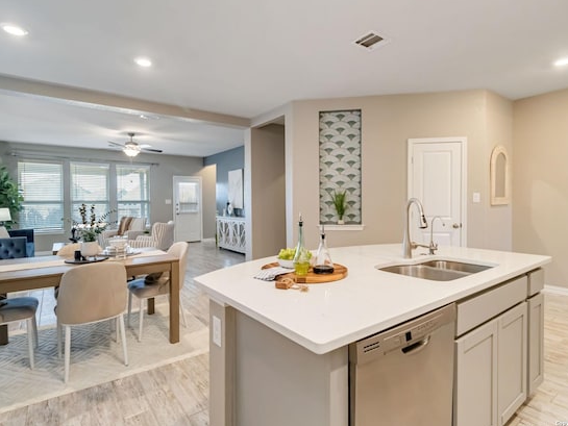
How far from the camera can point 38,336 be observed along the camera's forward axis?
279 cm

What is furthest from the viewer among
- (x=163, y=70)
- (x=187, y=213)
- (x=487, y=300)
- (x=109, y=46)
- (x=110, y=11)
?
(x=187, y=213)

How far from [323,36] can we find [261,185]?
121 inches

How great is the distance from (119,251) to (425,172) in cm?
386

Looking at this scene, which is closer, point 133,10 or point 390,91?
point 133,10

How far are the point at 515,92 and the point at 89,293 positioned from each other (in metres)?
5.46

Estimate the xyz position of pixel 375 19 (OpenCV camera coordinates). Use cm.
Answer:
(71, -152, 247)

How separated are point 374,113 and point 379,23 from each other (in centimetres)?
188

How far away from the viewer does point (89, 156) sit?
7.69 meters

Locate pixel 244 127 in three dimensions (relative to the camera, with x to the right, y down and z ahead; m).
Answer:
(-0.70, -1.49, 5.38)

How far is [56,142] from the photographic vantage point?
6.87 meters

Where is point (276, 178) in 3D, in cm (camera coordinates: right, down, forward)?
(-15, -64, 574)

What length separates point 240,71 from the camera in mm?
3393

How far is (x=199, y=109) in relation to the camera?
478 cm

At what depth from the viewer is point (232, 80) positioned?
3.66 meters

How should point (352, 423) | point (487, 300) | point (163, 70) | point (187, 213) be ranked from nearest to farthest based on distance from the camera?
point (352, 423)
point (487, 300)
point (163, 70)
point (187, 213)

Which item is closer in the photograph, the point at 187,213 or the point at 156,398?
the point at 156,398

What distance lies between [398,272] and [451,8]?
78.9 inches

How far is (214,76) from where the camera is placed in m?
3.51

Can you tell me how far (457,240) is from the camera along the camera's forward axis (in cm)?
427

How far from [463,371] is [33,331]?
318 centimetres

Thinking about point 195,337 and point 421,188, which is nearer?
point 195,337

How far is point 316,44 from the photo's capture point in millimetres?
2840
